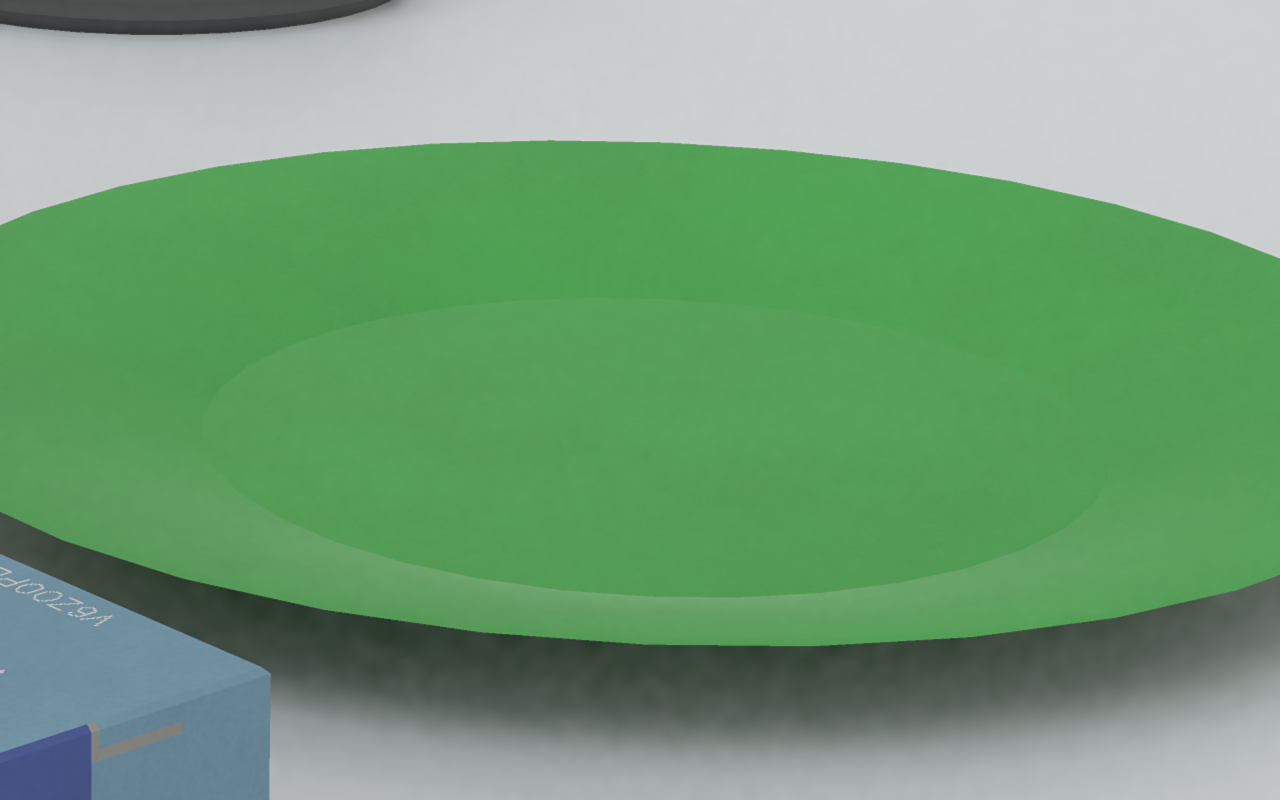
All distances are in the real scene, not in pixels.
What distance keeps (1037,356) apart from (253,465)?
0.135 m

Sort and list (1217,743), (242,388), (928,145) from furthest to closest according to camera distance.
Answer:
(928,145) → (242,388) → (1217,743)

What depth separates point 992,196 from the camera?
74.3 cm

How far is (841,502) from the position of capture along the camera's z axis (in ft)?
2.063

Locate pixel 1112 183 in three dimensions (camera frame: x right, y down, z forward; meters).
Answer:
(0.089, -0.041, 0.815)

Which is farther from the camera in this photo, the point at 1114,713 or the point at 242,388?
the point at 242,388

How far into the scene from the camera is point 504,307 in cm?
71.2

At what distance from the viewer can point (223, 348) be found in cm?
68.0

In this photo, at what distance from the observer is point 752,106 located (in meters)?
0.859

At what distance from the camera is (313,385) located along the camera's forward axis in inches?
26.39

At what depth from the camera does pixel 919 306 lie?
0.713 m

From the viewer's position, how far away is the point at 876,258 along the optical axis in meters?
0.727

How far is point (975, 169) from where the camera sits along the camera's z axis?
820 millimetres

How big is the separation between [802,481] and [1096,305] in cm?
8.8

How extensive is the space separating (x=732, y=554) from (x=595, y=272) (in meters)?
0.128

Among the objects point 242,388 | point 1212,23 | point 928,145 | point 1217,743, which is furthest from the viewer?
point 1212,23

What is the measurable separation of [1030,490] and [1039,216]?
0.108m

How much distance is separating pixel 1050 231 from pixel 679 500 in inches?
5.04

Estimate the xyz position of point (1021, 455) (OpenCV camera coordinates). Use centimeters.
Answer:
(5.8, 0.8, 65.2)

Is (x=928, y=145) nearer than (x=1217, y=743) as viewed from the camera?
No

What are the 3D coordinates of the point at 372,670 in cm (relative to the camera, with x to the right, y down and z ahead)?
(-3.5, 3.6, 57.2)

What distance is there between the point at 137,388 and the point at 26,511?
83mm
